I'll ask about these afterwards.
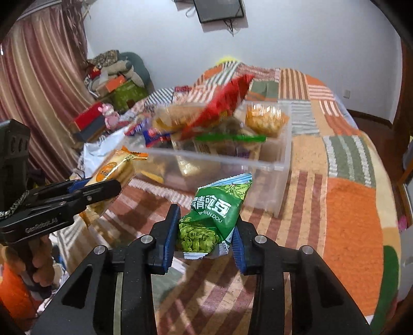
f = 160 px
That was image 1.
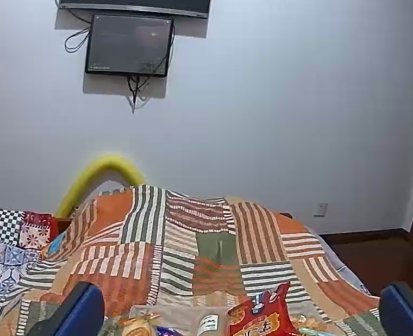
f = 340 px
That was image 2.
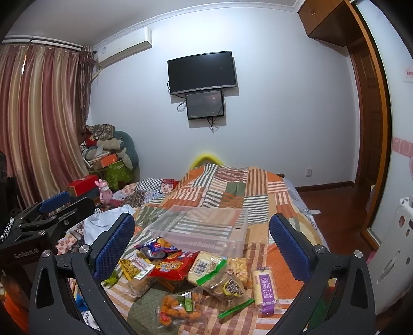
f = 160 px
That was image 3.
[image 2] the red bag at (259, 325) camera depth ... 0.339 meters
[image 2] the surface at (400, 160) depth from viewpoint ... 2.094 meters
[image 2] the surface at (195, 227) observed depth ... 0.859 meters
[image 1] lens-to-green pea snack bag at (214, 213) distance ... 0.093 meters
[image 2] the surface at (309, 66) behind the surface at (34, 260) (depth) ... 0.838 meters
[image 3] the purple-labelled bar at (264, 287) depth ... 0.224 meters
